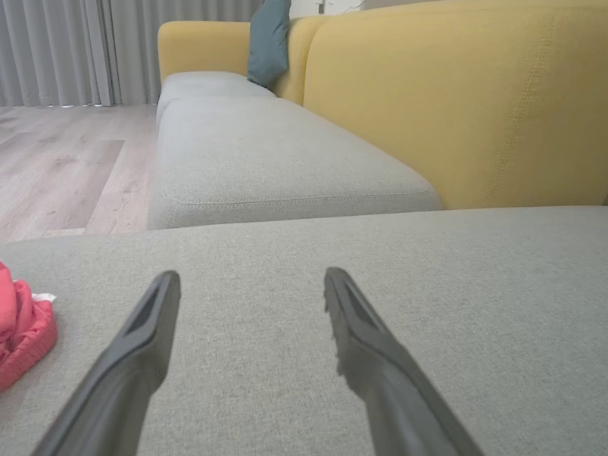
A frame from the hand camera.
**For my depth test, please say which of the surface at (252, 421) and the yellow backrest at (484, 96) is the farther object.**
The yellow backrest at (484, 96)

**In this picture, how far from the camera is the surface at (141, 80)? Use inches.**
130.4 in

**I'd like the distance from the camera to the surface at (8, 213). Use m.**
1.211 m

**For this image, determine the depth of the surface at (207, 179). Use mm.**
663 mm

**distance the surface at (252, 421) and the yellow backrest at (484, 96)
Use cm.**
70.3 cm

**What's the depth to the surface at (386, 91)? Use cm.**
101.5 cm

